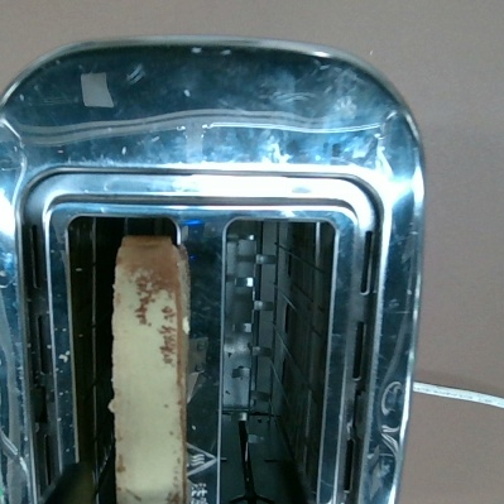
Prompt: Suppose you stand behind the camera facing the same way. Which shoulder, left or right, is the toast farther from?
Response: Right

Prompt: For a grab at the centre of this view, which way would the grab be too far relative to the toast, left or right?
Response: Right

